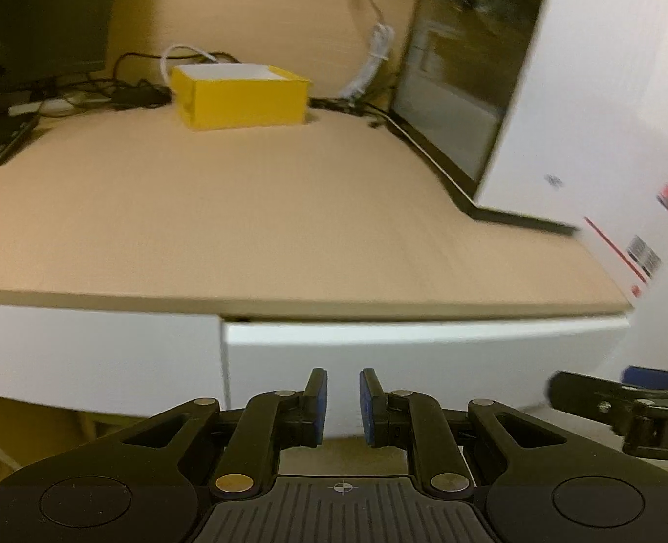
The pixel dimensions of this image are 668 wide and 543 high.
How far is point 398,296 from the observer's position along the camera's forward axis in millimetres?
277

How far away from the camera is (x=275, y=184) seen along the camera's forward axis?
392 mm

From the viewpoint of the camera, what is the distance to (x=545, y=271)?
1.180 feet

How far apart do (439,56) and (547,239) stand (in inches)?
12.96

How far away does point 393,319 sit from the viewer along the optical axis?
282 mm

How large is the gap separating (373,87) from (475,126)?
38.2 cm

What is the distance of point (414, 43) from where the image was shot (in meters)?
0.57

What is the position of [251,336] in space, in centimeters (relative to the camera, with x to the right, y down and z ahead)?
(-5.9, 4.6, 25.0)

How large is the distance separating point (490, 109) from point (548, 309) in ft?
0.78

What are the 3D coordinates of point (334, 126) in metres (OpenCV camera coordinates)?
(0.001, -0.267, 0.626)

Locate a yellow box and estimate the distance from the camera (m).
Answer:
(241, 96), 0.506 m

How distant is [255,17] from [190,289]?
2.015ft

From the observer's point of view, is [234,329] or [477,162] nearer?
[234,329]

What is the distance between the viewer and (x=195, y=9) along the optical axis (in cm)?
52.7

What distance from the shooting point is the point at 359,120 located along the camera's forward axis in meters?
0.70

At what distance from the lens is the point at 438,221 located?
39.9cm

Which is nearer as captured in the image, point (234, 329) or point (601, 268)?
point (234, 329)

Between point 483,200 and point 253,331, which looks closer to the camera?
point 253,331
